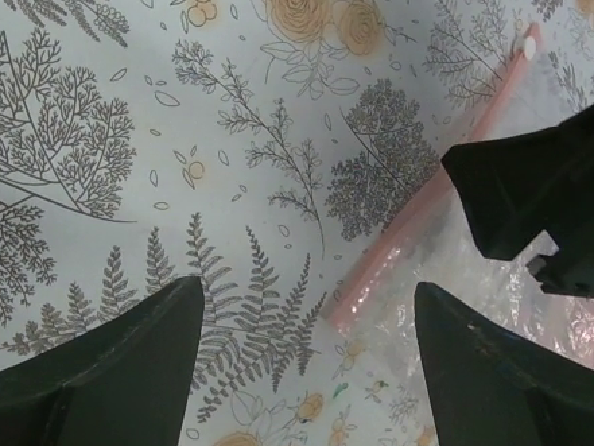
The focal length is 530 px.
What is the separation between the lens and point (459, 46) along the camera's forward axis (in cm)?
32.2

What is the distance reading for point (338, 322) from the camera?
307 millimetres

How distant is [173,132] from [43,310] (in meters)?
0.09

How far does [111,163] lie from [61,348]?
124 mm

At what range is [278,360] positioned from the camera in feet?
0.93

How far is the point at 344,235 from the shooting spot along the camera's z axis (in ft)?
0.97

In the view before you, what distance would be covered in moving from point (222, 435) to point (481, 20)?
0.29m

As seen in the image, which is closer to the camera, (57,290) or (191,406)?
(57,290)

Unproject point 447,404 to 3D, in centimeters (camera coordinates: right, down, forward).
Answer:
(3.3, 4.0, 11.3)

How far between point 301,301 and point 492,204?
11.0 cm

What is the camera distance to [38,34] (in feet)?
0.59

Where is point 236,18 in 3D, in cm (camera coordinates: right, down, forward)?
(-2.6, -8.7, 22.5)

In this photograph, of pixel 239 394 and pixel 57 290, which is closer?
pixel 57 290

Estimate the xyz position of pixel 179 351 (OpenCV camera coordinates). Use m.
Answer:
(-0.028, 0.031, 0.128)

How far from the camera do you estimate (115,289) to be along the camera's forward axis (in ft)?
0.71

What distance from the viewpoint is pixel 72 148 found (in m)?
0.20

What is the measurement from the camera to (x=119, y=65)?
0.654 ft

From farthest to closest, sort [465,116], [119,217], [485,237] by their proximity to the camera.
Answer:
[465,116], [485,237], [119,217]

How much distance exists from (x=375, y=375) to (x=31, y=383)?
28.8 centimetres

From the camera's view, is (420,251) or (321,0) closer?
(321,0)

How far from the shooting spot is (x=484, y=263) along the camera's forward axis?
39.5 centimetres

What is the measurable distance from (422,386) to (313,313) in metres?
0.14

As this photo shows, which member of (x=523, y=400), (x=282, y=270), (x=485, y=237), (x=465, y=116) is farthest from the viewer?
(x=465, y=116)
